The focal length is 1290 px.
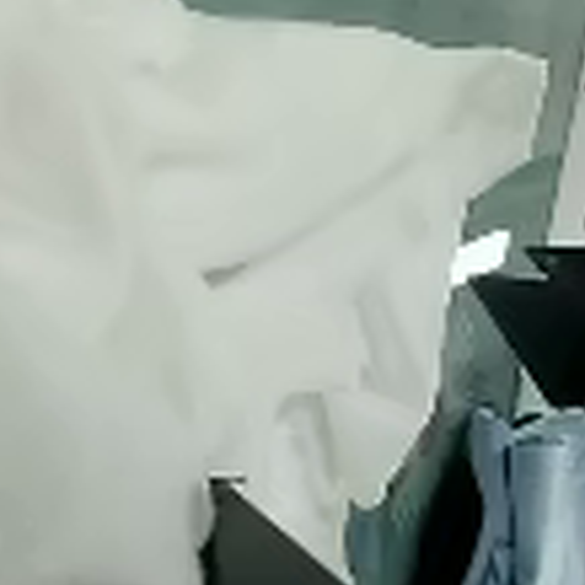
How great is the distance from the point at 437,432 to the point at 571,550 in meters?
0.146

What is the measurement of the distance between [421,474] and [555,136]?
0.747 feet

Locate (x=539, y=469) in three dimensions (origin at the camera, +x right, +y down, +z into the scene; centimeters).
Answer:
(13.5, 9.7, 71.5)

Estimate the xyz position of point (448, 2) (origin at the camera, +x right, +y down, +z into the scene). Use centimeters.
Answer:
(6.5, -12.1, 54.6)

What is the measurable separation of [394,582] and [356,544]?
8.8 cm

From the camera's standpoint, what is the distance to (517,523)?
715 mm

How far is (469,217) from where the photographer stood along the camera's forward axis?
2.149ft

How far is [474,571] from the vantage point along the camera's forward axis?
2.385 feet

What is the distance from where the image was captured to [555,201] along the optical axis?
818 millimetres

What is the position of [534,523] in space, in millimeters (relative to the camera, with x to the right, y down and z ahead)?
(132, 127, 713)

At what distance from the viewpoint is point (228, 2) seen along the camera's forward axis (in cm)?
37.5

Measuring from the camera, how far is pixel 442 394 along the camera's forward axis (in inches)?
26.86

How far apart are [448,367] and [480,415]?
73 mm

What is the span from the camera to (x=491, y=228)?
2.277ft

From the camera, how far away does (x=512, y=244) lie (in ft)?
2.453

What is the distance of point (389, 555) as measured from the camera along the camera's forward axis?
66.7cm
